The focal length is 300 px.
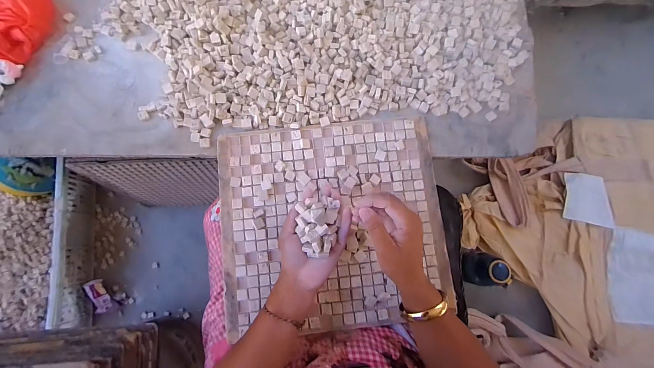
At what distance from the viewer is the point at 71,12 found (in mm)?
558

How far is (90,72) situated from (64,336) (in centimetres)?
47.1

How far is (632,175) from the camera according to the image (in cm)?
104.1

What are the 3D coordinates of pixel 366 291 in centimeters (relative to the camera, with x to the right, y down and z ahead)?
(6.0, 16.3, 44.7)

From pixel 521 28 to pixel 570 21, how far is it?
0.94 metres

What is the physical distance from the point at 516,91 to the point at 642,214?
3.419ft

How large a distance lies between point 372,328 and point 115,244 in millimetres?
884

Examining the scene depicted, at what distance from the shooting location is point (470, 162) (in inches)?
38.54

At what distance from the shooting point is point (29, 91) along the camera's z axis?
52.2cm

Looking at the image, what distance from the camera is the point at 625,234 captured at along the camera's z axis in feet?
3.19

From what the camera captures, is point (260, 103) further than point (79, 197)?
No

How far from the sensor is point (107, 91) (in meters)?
0.53

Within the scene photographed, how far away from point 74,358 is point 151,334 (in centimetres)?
11.7

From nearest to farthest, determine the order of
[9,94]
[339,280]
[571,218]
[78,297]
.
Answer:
[339,280], [9,94], [78,297], [571,218]

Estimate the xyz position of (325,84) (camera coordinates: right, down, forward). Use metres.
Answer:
(-0.002, -0.166, 0.491)

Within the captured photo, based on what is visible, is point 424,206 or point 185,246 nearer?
point 424,206

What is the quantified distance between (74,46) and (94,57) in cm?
4.0

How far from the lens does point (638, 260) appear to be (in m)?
0.96

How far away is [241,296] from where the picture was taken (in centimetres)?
44.7

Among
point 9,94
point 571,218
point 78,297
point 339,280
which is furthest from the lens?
point 571,218

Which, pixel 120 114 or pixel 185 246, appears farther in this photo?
pixel 185 246

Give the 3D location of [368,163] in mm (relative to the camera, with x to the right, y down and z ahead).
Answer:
(67, -34, 485)

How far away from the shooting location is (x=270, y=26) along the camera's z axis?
527 millimetres
